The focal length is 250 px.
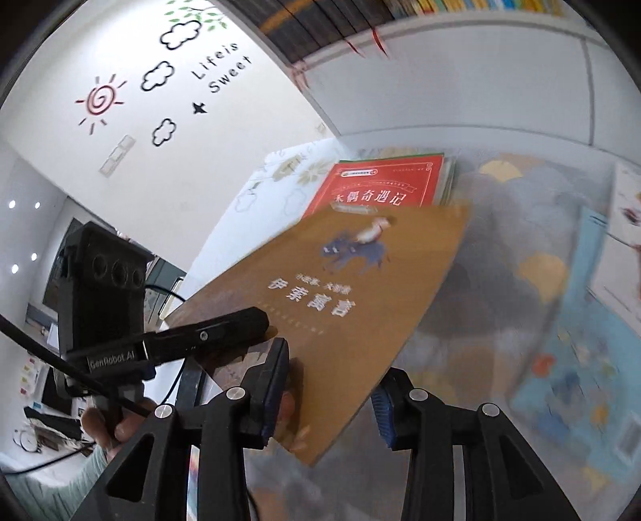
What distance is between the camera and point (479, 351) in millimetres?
150

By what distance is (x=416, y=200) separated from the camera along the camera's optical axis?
215 millimetres

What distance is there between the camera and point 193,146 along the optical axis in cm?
109.1

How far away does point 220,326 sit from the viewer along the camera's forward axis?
11.9 centimetres

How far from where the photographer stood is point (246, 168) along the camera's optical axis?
4.389 ft

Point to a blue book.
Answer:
[568,353]

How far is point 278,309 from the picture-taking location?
0.139m

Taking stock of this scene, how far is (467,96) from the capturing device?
0.228 metres

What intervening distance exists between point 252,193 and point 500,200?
1.633 feet

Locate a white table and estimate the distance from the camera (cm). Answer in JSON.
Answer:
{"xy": [280, 176], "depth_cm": 49.5}

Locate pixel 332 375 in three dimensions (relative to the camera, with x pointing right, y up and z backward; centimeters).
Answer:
(0.4, -3.9, -9.7)

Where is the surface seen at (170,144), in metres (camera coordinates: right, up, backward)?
(-0.820, 0.732, -1.001)

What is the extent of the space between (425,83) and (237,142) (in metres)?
1.308

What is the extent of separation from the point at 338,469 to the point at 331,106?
1.733ft

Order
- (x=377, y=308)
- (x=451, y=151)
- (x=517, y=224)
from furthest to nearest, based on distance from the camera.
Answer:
(x=451, y=151) > (x=517, y=224) > (x=377, y=308)

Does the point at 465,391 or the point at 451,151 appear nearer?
the point at 465,391

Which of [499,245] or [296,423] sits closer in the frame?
[296,423]

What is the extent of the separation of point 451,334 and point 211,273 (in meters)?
0.428

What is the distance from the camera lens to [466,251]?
192 millimetres
